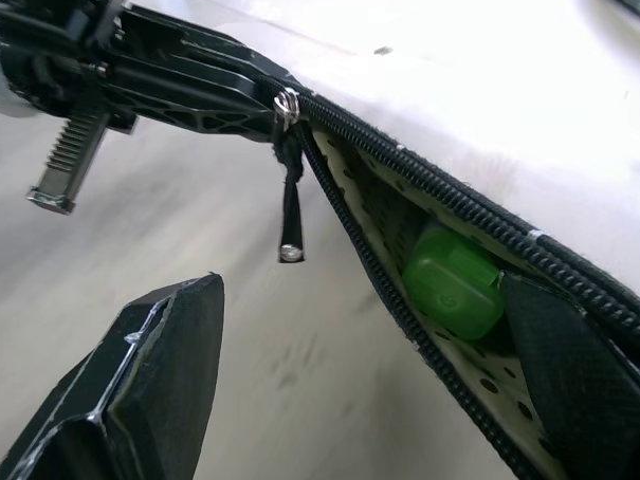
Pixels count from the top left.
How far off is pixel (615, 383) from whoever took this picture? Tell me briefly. Estimated at 0.063 m.
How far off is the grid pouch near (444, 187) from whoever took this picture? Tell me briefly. Estimated at 0.091 m.
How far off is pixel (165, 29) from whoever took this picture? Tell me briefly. Estimated at 0.140 m.
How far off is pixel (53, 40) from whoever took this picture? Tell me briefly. Estimated at 0.138 m.
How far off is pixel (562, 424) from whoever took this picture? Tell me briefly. Estimated at 0.074 m.
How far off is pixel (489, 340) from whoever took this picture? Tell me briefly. Estimated at 0.105 m.
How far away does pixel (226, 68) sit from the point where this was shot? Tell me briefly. Approximately 0.140 m.
